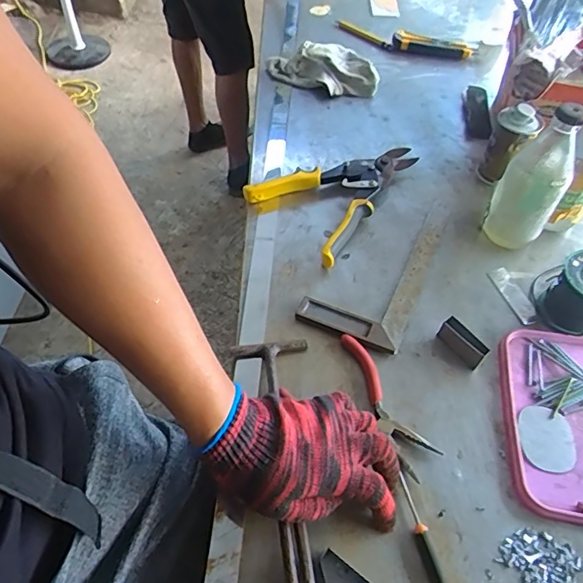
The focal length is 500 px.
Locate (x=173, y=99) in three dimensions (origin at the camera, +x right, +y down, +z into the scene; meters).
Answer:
(-0.483, -0.788, 2.038)

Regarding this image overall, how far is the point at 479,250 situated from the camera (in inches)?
24.23

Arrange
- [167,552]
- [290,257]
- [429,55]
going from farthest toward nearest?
[429,55] > [290,257] > [167,552]

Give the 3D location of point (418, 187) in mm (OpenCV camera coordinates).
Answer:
(174, -143, 682)

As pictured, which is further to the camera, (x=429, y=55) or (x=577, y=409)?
(x=429, y=55)

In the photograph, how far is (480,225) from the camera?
63.4 centimetres

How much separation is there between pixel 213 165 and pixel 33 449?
159.2 cm

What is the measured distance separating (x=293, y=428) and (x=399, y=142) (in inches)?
18.89

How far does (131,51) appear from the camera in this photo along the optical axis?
2.293 m

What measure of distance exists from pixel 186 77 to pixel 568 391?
1613 mm

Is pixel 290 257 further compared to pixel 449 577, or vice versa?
pixel 290 257

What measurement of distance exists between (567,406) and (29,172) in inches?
19.56

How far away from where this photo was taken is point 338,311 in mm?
539

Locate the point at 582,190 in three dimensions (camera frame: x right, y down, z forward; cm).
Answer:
(33.9, -11.7, 57.8)

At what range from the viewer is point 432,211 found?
2.144 feet

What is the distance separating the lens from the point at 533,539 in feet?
1.346

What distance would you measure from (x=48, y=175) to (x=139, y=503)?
0.275 m

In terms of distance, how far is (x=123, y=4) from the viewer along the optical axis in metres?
2.409

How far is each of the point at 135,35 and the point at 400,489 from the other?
8.297 feet

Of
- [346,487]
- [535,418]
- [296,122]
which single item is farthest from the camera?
[296,122]

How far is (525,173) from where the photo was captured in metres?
0.542

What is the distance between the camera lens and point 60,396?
1.366 ft

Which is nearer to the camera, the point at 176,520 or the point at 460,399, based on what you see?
the point at 176,520
